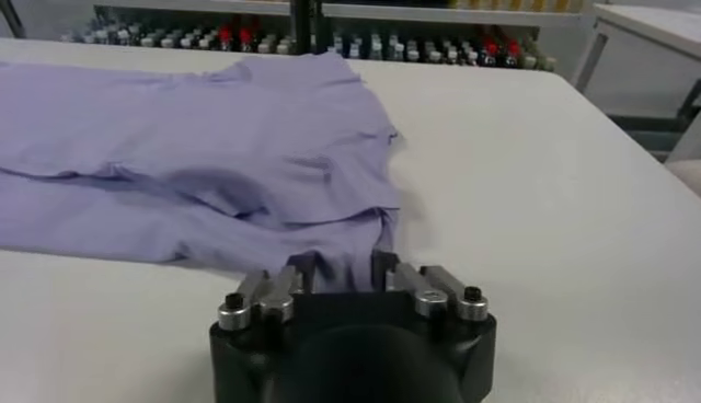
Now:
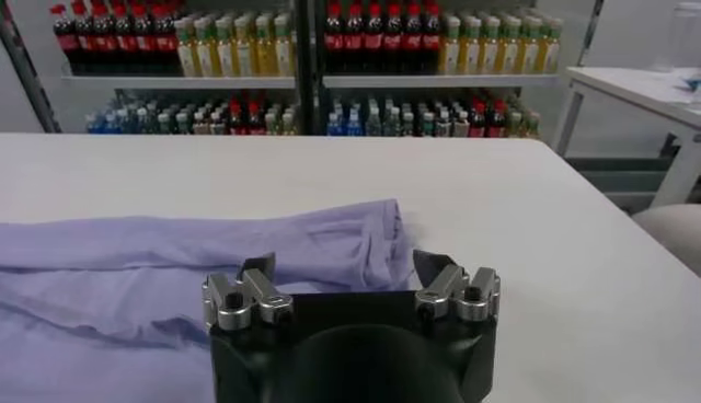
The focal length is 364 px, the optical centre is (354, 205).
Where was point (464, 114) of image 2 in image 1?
[474, 55]
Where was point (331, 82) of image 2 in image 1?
[331, 10]
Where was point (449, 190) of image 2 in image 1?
[447, 118]
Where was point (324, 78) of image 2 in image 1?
[323, 5]
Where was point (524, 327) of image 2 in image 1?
[520, 269]
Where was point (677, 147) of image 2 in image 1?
[698, 108]
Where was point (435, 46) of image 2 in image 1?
out of view
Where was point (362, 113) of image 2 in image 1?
[363, 48]
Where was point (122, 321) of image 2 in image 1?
[36, 237]
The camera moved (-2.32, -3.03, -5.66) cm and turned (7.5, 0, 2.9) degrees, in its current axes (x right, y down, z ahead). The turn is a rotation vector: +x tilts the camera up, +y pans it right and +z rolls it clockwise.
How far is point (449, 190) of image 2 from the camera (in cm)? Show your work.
Same point in image 1: (447, 118)
Lens distortion: small
Without the rotation = (447, 118) rotated by (-7.5, 0, -2.9) degrees = (442, 163)
Disparity in y = 163 - 190 = -27 px
Pixels from centre = 163 - 205 = -42 px
Depth = (focal length × move down - pixels from centre × move ahead) / disparity = (364 × (-3.03) - (-42) × (-5.66)) / (-27) = (-1102.92 - 237.72) / (-27) = -1340.64 / (-27) = 49.7 cm
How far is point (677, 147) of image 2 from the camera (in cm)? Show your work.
Same point in image 1: (698, 108)
Lens distortion: small
Without the rotation = (698, 108) rotated by (-7.5, 0, -2.9) degrees = (684, 141)
Disparity in x = 684 - 677 = 7 px, too small to triangulate
Estimated depth ≈ 210.7 cm
